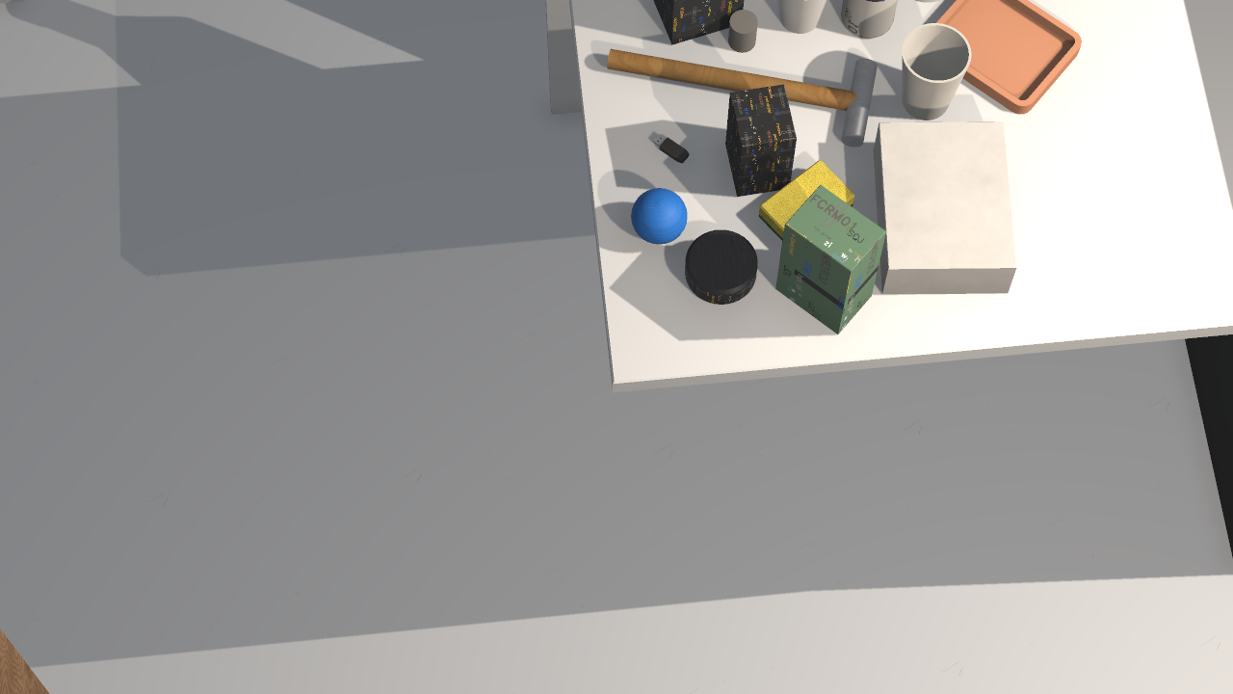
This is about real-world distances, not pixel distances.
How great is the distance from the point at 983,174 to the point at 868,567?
1023mm

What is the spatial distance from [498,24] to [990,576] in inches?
49.28

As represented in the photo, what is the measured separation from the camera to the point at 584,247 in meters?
3.936

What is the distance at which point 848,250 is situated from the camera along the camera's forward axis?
2692 mm

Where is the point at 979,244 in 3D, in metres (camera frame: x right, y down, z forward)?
(0.421, -0.119, 2.807)

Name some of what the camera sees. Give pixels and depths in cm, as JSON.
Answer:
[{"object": "box", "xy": [760, 140], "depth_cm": 279.9}, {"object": "ball", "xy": [659, 216], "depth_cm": 282.8}]

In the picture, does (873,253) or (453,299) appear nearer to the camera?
(873,253)

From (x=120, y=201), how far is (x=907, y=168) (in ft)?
5.280

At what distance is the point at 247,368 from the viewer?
384.6 centimetres

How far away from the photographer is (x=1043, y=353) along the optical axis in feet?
12.663

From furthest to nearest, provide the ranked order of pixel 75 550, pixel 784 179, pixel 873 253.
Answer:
pixel 75 550
pixel 784 179
pixel 873 253

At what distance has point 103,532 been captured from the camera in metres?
3.733

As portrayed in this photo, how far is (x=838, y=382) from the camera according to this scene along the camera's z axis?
3838 millimetres

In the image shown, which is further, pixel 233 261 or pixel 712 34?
pixel 233 261

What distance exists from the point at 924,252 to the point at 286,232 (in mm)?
1453

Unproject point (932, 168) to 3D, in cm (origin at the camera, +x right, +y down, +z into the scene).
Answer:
(37.2, -21.0, 284.8)

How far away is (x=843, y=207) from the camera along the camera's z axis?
2.713 m

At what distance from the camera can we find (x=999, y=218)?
282.1cm
